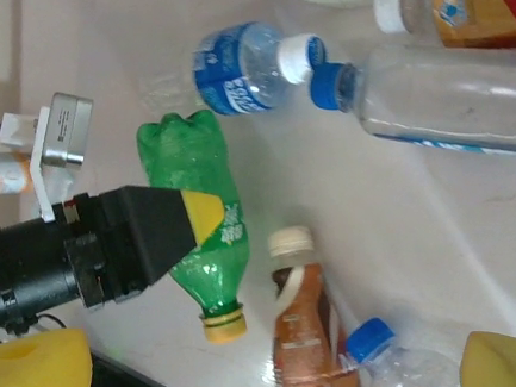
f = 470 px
- left or right: which way does the green plastic bottle go to reach the blue cap at (x=371, y=339)?
- Right.
- The blue cap at (x=371, y=339) doesn't move. Which direction in the frame, up or down, does the green plastic bottle have to travel to reach it?
- Down.
